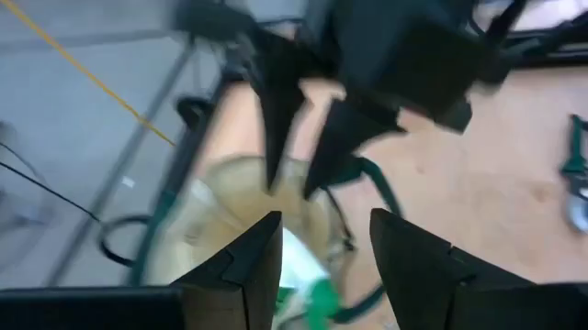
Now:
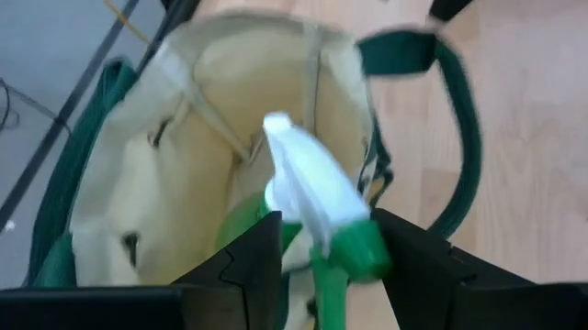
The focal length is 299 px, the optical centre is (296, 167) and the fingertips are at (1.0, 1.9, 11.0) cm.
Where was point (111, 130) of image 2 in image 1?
[162, 239]
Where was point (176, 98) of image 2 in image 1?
[205, 212]
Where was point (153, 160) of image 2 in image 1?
[191, 254]
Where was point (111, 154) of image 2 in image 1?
[163, 253]
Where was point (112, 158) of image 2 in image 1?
[164, 256]
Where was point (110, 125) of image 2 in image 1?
[160, 234]
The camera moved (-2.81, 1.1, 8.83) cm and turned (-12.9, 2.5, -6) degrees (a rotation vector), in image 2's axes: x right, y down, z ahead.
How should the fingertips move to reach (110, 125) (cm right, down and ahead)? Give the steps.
In image 1: (160, 234)
Lens distortion: small
Corrected for the turn = (160, 234) rotated by (12.9, -2.5, 6) degrees = (144, 151)
Parallax in x = 144 - 110 = 34 px
Pixels from centre = 144 - 296 = -152 px
Depth = (focal length × move right - pixels from centre × move ahead) / parallax = (299 × (-2.81) - (-152) × 8.83) / 34 = (-840.19 - (-1342.16)) / 34 = 501.97 / 34 = 14.8 cm
Right of the camera ≈ -9.4 cm
Down from the camera ≈ -2.1 cm
From the fingertips = (right, down, depth) - fingertips = (-9.4, -2.1, 14.8) - (1.0, 1.9, 11.0) = (-10.4, -4.0, 3.8) cm
Would closing now pinch that exact spot? no
